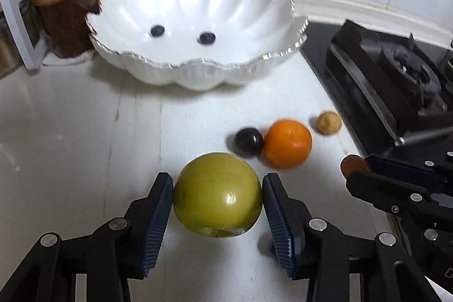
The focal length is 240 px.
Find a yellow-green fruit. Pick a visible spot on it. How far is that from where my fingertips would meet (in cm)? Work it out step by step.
Where the fingertips would meet: pixel (216, 180), depth ~ 13.1 cm
Yellow-green fruit: pixel (218, 189), depth ~ 10.7 cm
Ahead = object depth - fingertip depth = 10.7 - 13.1 = -2.4 cm
Right of the fingertips ~ 0.1 cm
Down from the fingertips ~ -0.2 cm
Total distance = sqrt(ahead**2 + right**2 + down**2) = sqrt((-2.4)**2 + 0.1**2 + (-0.2)**2) = 2.4 cm
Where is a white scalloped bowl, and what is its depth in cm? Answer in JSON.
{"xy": [256, 30], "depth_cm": 35.5}
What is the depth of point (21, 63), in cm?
29.8
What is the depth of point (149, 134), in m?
0.23
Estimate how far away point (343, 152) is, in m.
0.23
